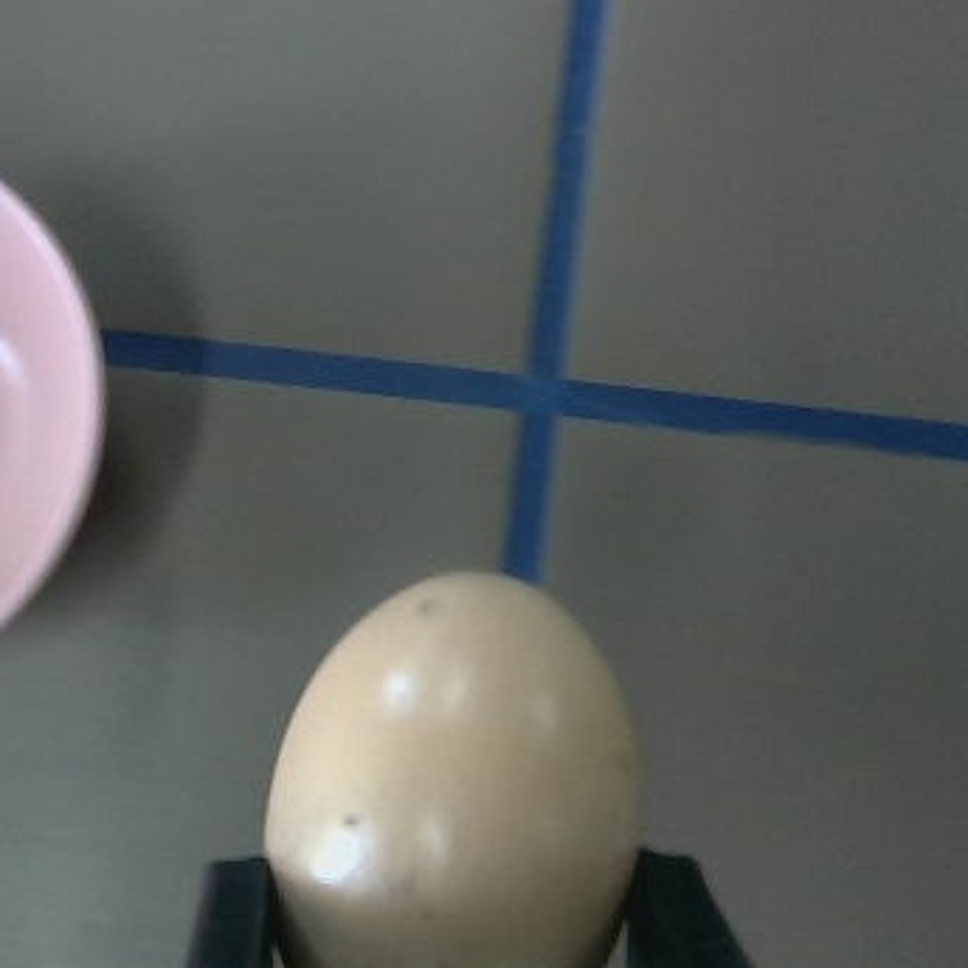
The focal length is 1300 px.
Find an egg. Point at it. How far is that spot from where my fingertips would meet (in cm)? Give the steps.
Where the fingertips would meet: pixel (446, 936), depth ≈ 16.0 cm
Egg: pixel (454, 794), depth ≈ 13.6 cm
Ahead = object depth − fingertip depth = 13.6 − 16.0 = -2.4 cm
Right of the fingertips ≈ -0.1 cm
Down from the fingertips ≈ -2.4 cm
Distance = √(ahead² + right² + down²) = √((-2.4)² + (-0.1)² + (-2.4)²) = 3.4 cm
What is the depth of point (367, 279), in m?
0.335
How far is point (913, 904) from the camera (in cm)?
31.2
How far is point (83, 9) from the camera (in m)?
0.347
